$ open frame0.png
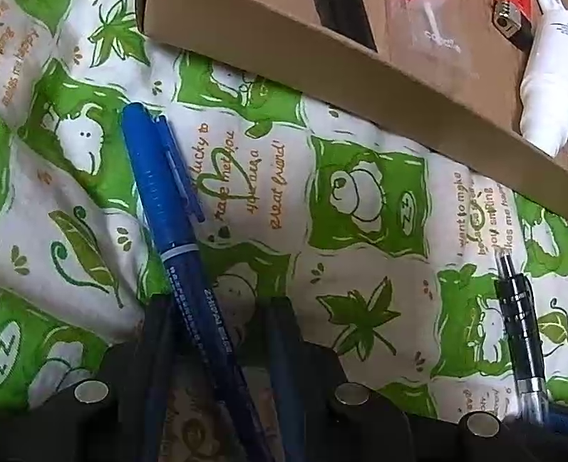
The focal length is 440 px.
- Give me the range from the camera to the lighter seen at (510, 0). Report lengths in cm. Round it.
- The depth is 17 cm.
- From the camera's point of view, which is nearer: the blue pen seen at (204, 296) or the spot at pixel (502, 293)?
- Closer: the blue pen seen at (204, 296)
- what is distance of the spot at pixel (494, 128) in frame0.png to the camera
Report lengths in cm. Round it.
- The camera is 12 cm from the spot at pixel (494, 128) in frame0.png.
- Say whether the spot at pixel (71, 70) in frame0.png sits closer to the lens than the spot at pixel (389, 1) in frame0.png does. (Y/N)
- Y
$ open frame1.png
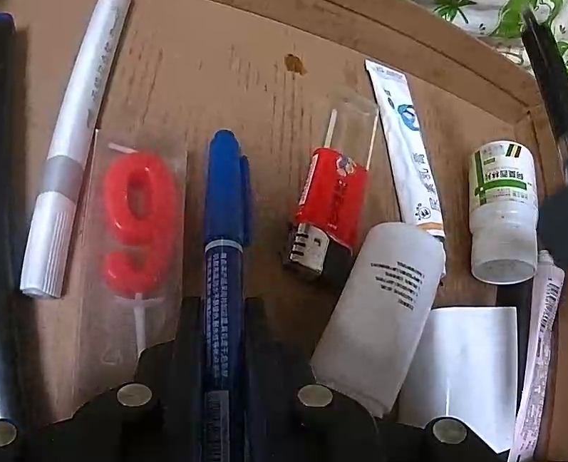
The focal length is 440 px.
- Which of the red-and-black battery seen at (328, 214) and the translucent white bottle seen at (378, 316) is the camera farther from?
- I'd go with the red-and-black battery.
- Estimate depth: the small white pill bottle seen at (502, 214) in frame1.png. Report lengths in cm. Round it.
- Approximately 17 cm.
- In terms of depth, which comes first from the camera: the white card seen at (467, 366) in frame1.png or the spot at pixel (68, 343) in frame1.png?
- Looks like the spot at pixel (68, 343) in frame1.png.
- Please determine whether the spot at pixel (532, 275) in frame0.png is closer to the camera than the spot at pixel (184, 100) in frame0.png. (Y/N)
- N
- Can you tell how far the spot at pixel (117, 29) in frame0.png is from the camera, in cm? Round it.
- 12 cm or so.
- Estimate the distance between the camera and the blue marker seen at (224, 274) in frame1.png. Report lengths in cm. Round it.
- Its depth is about 11 cm.
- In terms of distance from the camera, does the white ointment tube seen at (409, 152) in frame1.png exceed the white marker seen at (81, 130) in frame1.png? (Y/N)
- Y
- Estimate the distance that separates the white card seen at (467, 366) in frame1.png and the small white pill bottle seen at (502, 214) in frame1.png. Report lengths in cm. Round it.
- Roughly 7 cm.
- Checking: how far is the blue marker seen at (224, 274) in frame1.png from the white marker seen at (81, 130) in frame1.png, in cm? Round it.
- Estimated: 6 cm.
